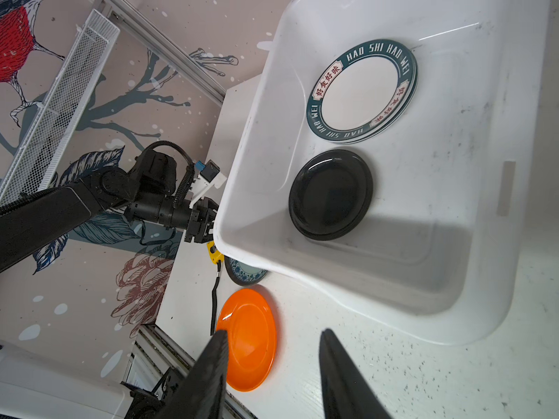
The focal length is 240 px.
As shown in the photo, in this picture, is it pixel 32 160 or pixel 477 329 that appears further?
pixel 32 160

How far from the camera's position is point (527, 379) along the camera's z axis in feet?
0.744

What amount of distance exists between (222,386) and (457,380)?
0.288 m

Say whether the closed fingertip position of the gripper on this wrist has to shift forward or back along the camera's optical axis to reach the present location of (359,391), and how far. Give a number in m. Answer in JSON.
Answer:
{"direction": "back", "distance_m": 0.030}

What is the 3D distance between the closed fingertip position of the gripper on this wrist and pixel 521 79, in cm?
23.8

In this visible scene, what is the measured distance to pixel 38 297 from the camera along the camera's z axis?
0.514m

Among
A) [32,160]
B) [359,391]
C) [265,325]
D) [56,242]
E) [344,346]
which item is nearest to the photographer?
[359,391]

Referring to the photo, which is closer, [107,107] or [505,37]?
[505,37]

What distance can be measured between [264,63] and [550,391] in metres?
0.758

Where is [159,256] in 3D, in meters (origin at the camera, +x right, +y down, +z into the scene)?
(-0.366, 0.133, 0.710)

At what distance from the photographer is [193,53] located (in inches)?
27.21

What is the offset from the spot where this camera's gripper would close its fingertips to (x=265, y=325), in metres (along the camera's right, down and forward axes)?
(-0.021, 0.141, 0.317)

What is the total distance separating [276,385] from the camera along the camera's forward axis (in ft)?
1.229

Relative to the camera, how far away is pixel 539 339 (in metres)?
0.229

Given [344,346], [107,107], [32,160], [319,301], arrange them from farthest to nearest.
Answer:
[107,107], [32,160], [319,301], [344,346]

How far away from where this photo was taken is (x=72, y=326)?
561mm

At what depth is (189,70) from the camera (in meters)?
0.723

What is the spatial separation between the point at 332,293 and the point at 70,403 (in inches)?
15.05

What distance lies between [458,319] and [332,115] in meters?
0.358

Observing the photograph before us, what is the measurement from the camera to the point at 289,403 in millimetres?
354

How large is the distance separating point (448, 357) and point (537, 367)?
68 mm

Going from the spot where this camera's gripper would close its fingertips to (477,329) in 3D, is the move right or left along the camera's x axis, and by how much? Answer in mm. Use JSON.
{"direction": "right", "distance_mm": 126}

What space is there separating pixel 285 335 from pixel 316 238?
0.519ft

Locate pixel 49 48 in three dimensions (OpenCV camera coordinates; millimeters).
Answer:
(-512, -334, 503)

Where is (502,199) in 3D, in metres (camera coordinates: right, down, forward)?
(0.148, -0.006, 0.161)

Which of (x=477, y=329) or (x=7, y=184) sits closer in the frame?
(x=477, y=329)

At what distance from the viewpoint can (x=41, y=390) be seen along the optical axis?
0.291m
